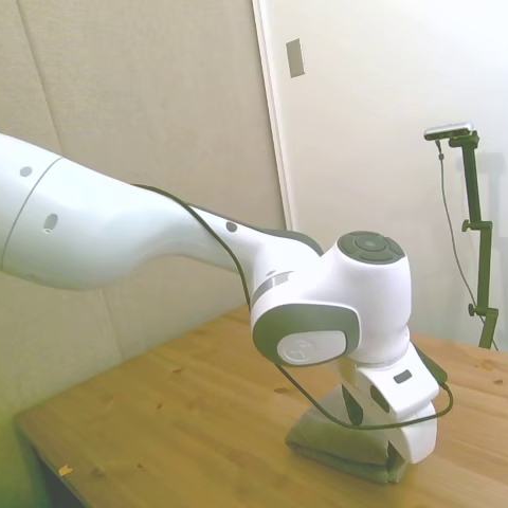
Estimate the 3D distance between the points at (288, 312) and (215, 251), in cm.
13.3
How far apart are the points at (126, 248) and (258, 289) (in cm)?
14.5
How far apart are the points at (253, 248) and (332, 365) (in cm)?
22.2
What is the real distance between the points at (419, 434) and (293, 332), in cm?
18.9
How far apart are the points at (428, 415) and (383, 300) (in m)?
0.150
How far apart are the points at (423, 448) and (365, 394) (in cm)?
9.4
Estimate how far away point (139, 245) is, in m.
0.372
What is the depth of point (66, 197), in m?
0.323
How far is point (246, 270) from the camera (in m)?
0.509
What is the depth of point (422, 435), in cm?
45.7
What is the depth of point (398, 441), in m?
0.488
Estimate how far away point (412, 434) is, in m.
0.449
